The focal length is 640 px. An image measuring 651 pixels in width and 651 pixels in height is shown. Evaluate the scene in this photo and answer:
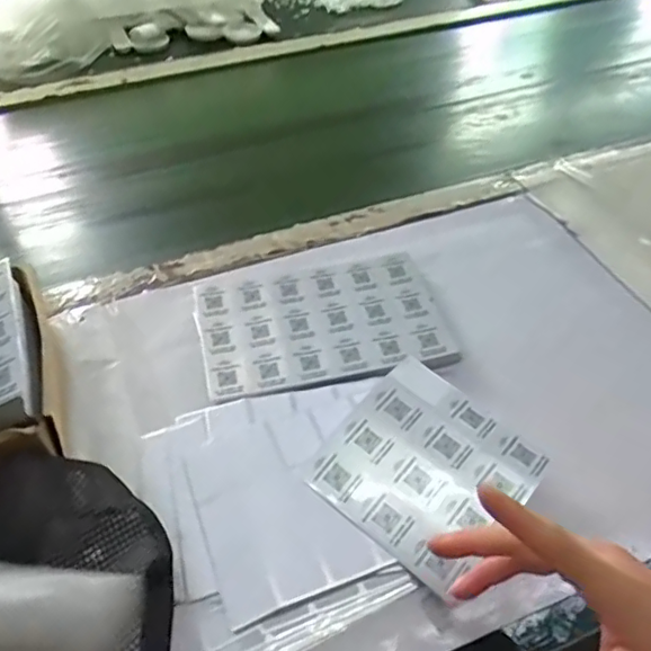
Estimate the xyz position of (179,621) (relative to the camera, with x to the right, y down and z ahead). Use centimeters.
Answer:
(-9.0, 18.3, 39.4)

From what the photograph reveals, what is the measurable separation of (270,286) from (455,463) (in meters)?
0.232

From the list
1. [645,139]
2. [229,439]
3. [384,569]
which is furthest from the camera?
[645,139]

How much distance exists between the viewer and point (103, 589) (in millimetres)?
250

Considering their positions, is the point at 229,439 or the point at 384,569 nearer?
the point at 384,569

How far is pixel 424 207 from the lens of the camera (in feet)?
2.217

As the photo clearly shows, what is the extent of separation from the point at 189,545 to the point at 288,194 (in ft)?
2.012

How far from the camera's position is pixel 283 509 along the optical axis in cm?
43.6

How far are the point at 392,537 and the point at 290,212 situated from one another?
2.047 feet

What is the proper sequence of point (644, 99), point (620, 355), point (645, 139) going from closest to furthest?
point (620, 355), point (645, 139), point (644, 99)

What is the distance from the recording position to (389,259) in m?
0.593

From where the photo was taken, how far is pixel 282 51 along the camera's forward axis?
91.5cm

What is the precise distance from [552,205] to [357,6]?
0.577 metres

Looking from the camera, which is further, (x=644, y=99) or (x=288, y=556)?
(x=644, y=99)

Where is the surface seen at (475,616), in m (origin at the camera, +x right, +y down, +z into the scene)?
(0.094, 0.182, 0.399)

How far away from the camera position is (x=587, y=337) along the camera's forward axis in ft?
1.951

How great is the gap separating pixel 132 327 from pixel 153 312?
0.023 meters

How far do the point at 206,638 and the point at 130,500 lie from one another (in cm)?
10.0

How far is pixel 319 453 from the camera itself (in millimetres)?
457

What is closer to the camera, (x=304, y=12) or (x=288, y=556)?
(x=288, y=556)

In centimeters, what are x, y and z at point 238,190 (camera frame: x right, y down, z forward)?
(-13.0, -20.0, 95.0)

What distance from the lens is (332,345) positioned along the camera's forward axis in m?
0.531

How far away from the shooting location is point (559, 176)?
0.722 metres
